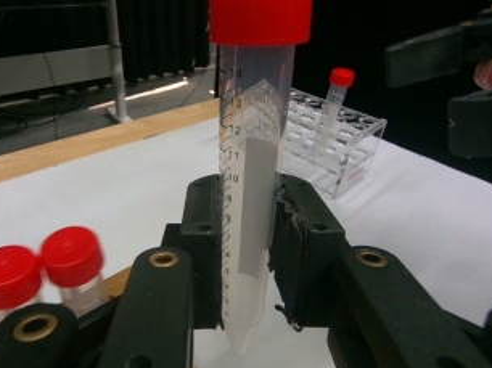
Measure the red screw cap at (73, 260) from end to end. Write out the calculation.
True span ≈ 2.1 cm
Edges: (62, 228), (81, 283)
Span in the image = √((81 - 62)² + (283 - 228)²) = 58 px
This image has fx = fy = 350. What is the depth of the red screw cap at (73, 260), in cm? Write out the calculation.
Distance from the camera = focal length × true span / span in the image = 350 × 2.1 / 58 = 12.7 cm
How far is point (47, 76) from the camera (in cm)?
159.1
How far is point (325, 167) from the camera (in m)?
0.378
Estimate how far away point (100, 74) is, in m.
1.740
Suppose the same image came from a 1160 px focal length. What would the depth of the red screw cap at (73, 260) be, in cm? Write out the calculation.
Distance from the camera = focal length × true span / span in the image = 1160 × 2.1 / 58 = 42.0 cm
